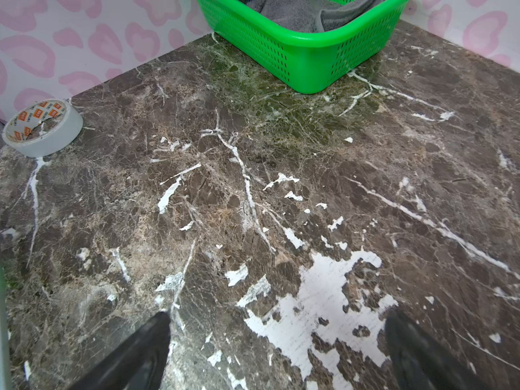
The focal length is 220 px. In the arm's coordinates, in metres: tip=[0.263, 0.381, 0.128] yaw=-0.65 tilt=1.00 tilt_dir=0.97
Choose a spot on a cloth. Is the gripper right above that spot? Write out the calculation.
Cloth: at (301, 15)
Going straight down, the gripper lands at: (284, 329)
Error right in the image ≈ 0.042 m
Error up in the image ≈ 0.430 m
Image right, in the arm's axes = (cos(yaw), sin(yaw)) = (cos(-0.65), sin(-0.65)) = (0.796, -0.605)
Image up, in the arm's axes = (-sin(yaw), cos(yaw)) = (0.605, 0.796)
Move = error right * image right + error up * image up = 0.042 * (0.796, -0.605) + 0.430 * (0.605, 0.796) = (0.294, 0.317) m
Target = tip + move = (0.263, 0.381) + (0.294, 0.317) = (0.557, 0.698) m
Length of the move = sqrt(0.294^2 + 0.317^2) = 0.432 m
Lined up (within 0.02 m)? 0.432 >= 0.02, so no
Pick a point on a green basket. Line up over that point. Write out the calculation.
Green basket: at (308, 59)
Going straight down, the gripper lands at: (284, 329)
Error right in the image ≈ 0.039 m
Error up in the image ≈ 0.274 m
Image right, in the arm's axes = (cos(yaw), sin(yaw)) = (cos(-0.65), sin(-0.65)) = (0.796, -0.605)
Image up, in the arm's axes = (-sin(yaw), cos(yaw)) = (0.605, 0.796)
Move = error right * image right + error up * image up = 0.039 * (0.796, -0.605) + 0.274 * (0.605, 0.796) = (0.197, 0.195) m
Target = tip + move = (0.263, 0.381) + (0.197, 0.195) = (0.460, 0.576) m
Length of the move = sqrt(0.197^2 + 0.195^2) = 0.277 m
Lined up to begin with (within 0.02 m)? 0.277 >= 0.02, so no
